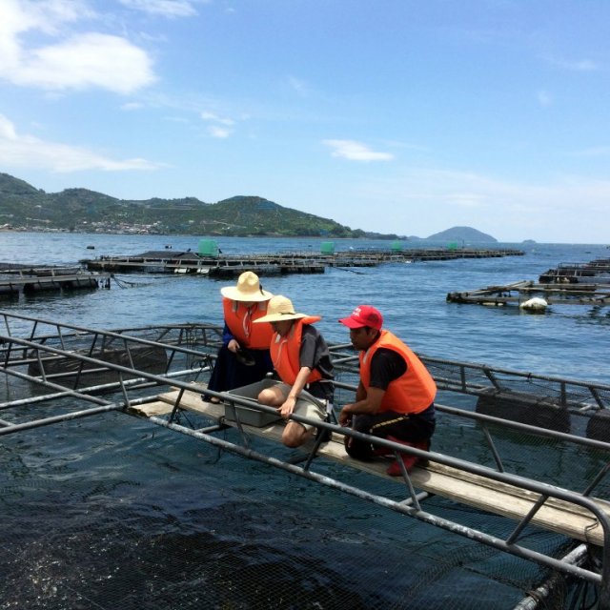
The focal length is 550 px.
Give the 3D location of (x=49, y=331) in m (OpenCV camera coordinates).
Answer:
(-12.89, 1.32, 27.94)

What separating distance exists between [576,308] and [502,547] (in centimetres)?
4547

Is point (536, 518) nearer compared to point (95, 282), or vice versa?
point (536, 518)

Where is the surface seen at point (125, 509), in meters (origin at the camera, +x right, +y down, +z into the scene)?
(-2.43, 2.76, 7.49)

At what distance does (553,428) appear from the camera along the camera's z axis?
9852mm

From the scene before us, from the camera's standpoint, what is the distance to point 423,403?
233 inches

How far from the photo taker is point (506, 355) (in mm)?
25984

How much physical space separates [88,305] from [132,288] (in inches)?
537

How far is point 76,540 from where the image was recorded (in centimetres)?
659

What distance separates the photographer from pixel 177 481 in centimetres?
851

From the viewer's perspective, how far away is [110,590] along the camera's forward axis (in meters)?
5.72

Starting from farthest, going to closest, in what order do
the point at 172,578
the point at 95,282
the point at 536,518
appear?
the point at 95,282 → the point at 172,578 → the point at 536,518

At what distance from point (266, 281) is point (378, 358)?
60.7m

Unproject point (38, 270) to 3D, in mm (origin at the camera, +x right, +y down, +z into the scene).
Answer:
(-23489, -3067, 48906)

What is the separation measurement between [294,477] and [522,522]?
495 centimetres

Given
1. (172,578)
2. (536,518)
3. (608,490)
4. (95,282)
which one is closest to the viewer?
(536,518)

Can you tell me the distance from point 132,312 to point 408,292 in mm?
29848

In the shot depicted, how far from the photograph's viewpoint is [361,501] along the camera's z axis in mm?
8281

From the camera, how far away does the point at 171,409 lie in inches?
335

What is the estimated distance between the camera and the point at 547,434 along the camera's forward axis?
5613 mm

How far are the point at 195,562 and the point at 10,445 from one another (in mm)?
5477

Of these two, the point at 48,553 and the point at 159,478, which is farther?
the point at 159,478

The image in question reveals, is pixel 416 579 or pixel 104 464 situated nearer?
pixel 416 579
